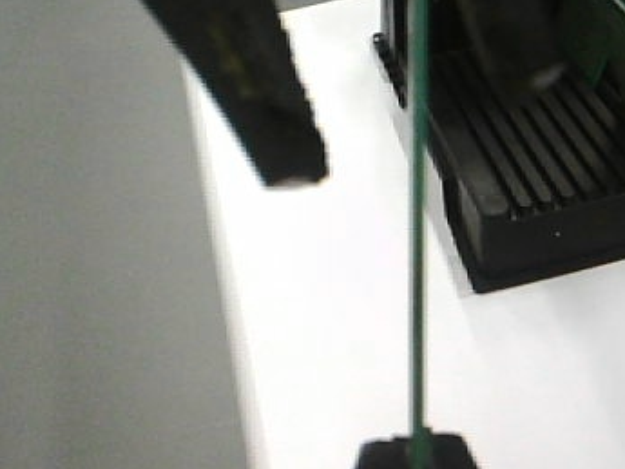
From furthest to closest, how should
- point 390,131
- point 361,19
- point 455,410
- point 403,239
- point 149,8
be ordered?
point 361,19, point 390,131, point 403,239, point 455,410, point 149,8

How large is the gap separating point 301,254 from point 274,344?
0.053 meters

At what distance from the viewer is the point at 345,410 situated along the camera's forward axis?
35.3 centimetres

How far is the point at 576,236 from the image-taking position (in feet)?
1.234

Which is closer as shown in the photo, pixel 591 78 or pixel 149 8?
pixel 149 8

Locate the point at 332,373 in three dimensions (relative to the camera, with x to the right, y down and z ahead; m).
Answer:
(0.008, 0.057, 0.366)

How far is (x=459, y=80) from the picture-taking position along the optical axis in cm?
45.2

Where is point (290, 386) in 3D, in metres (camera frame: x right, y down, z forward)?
(-0.009, 0.062, 0.366)

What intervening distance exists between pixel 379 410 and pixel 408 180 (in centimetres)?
13.6

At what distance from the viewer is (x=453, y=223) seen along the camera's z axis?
0.407m

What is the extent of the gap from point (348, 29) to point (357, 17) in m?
0.014

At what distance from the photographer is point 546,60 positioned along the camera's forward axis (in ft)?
0.337

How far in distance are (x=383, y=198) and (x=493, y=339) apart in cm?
10.2

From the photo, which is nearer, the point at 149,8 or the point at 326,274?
the point at 149,8

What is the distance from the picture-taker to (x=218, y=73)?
0.338ft

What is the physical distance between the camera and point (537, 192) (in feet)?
1.218

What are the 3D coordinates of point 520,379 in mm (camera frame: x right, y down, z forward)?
(83, 58, 350)

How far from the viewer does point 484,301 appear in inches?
14.96

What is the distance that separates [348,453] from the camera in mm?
339

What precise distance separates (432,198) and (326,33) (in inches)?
6.56

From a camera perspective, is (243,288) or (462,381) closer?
(462,381)

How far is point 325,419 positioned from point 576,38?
0.234 meters

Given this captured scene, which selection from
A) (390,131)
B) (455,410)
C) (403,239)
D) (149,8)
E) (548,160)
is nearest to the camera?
(149,8)
